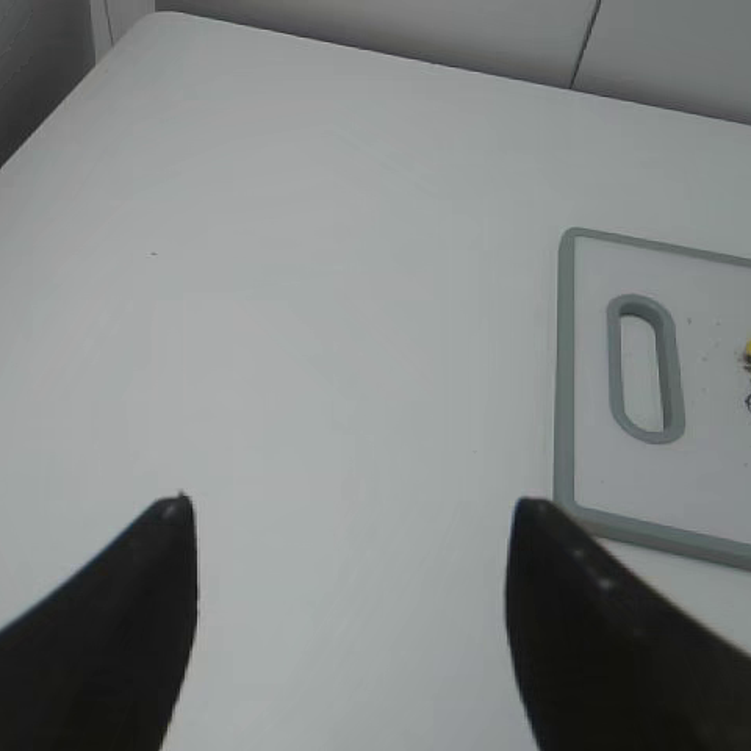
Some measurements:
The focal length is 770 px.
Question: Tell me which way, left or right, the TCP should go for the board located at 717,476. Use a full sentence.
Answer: Relative to my fingers, the board located at 717,476 is on my right.

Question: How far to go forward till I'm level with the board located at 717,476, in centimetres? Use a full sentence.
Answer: Along the tool axis, the board located at 717,476 sits beyond the tool tip by 25.4 centimeters.

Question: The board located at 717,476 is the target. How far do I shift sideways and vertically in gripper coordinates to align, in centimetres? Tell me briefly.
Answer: It's 19.4 centimeters right and 12.8 centimeters down.

